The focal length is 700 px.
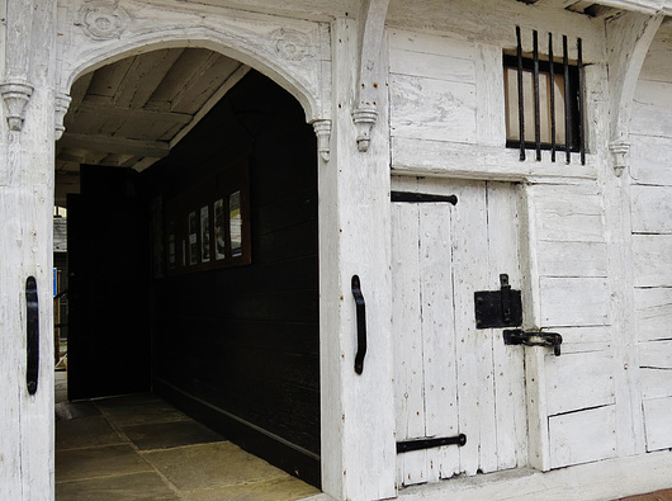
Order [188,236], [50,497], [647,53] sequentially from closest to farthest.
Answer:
1. [50,497]
2. [647,53]
3. [188,236]

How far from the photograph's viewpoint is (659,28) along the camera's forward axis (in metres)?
4.37

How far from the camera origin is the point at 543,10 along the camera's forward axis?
4059 mm

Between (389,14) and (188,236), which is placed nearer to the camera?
(389,14)

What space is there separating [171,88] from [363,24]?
2283 mm

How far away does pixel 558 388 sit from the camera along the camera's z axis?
12.8ft

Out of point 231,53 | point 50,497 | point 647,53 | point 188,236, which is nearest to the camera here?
point 50,497

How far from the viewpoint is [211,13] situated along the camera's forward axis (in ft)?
10.8

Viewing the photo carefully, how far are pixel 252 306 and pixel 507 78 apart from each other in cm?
220

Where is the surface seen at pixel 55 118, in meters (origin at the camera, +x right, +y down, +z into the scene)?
(-1.18, -0.55, 2.97)

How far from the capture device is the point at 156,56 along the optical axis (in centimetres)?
462

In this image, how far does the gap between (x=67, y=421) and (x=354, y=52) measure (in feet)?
14.1

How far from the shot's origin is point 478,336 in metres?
3.91

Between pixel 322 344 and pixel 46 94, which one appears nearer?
pixel 46 94

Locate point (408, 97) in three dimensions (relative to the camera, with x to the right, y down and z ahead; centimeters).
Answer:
(38, -81, 369)

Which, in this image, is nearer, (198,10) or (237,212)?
(198,10)

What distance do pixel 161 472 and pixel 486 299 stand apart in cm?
222

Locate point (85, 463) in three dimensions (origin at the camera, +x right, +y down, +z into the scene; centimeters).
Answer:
(-161, 137, 457)

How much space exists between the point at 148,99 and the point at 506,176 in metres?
3.00

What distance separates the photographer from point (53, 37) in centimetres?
299

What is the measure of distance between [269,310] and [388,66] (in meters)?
1.72

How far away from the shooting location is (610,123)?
4178 millimetres

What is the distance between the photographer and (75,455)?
479 cm
